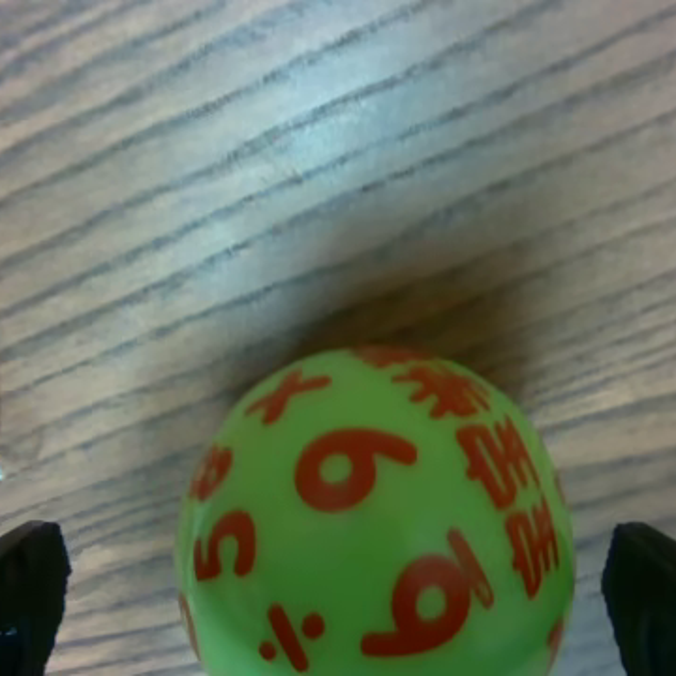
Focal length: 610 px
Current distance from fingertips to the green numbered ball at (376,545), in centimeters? 2.4 centimeters
